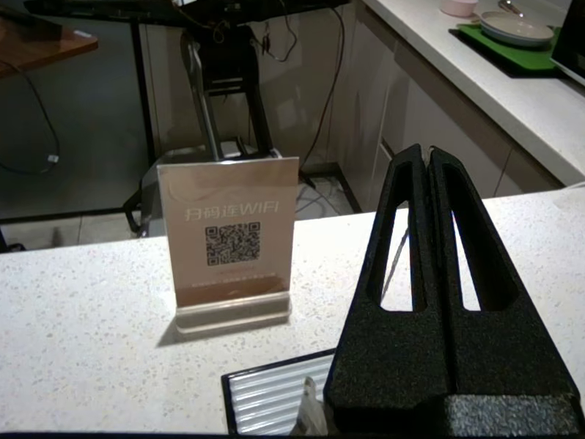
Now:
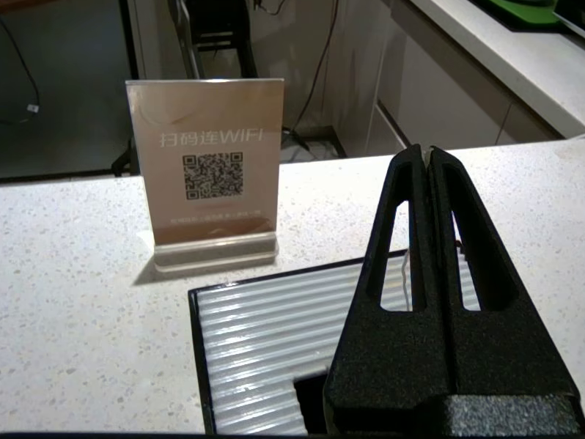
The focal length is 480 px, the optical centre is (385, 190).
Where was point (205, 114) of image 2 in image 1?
[226, 191]
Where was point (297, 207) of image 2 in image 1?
[308, 264]
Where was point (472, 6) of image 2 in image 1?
[472, 52]
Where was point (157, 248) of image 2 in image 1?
[179, 309]
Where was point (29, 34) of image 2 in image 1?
[48, 80]
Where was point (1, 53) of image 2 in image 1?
[20, 98]
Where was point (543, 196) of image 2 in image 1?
[543, 248]
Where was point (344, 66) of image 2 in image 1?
[350, 105]
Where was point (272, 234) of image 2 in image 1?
[285, 294]
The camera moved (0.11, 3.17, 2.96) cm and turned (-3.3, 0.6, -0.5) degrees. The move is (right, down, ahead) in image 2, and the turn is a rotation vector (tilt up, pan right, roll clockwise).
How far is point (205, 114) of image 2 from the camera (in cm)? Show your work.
Match in image 1: (226, 191)
Lens distortion: small
Without the rotation = (226, 191) rotated by (3.3, -0.6, 0.5) degrees = (220, 162)
Parallax in y = 162 - 114 = 48 px
Pixels from centre = 162 - 190 = -28 px
Depth = (focal length * move down - pixels from centre * move ahead) / parallax = (480 * 3.17 - (-28) * 2.96) / 48 = (1521.6 - (-82.88)) / 48 = 1604.48 / 48 = 33.4 cm
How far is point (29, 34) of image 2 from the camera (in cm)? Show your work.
Match in image 1: (48, 80)
Lens distortion: too large to triangulate
Estimated depth ~ 143.8 cm
